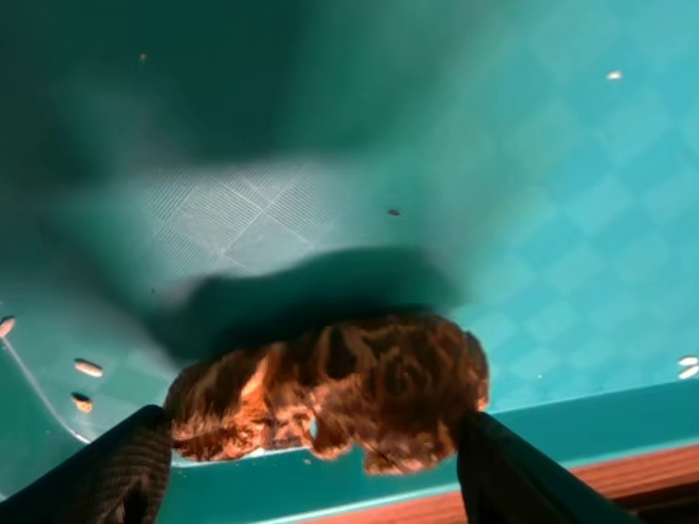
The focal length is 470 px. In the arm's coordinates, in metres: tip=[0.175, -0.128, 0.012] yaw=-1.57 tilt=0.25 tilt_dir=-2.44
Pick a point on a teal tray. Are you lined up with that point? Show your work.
Teal tray: pixel (216, 165)
Spot straight below the gripper: (309, 416)
Gap right in the image ~ -0.013 m
Gap up in the image ~ 0.049 m
Image right, in the arm's axes = (cos(yaw), sin(yaw)) = (cos(-1.57), sin(-1.57)) = (0.001, -1.000)
Image up, in the arm's axes = (-sin(yaw), cos(yaw)) = (1.000, 0.001)
Move = gap right * image right + gap up * image up = -0.013 * (0.001, -1.000) + 0.049 * (1.000, 0.001) = (0.049, 0.013) m
New position = tip + move = (0.175, -0.128) + (0.049, 0.013) = (0.224, -0.115) m
Distance to move = sqrt(0.049**2 + 0.013**2) = 0.051 m
Lined up (within 0.02 m)? 0.051 >= 0.02, so no
